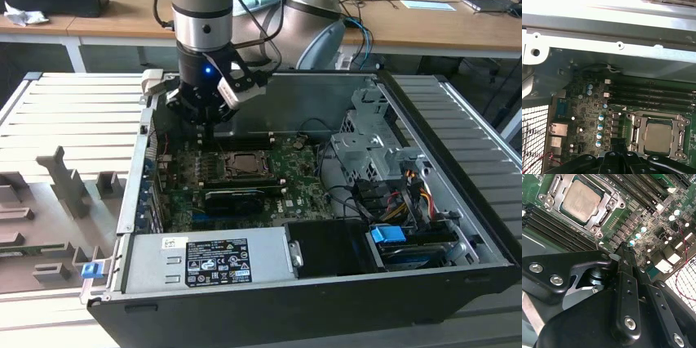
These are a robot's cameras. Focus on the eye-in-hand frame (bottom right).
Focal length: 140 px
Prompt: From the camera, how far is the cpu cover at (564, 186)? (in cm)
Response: 18.2 cm

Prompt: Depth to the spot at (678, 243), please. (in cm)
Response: 20.9 cm

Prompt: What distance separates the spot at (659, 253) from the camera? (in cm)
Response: 22.3 cm

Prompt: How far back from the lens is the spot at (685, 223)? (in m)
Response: 0.195 m

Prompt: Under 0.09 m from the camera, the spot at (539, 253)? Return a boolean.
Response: false

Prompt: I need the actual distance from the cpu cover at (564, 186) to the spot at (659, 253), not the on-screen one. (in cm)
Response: 16.3 cm

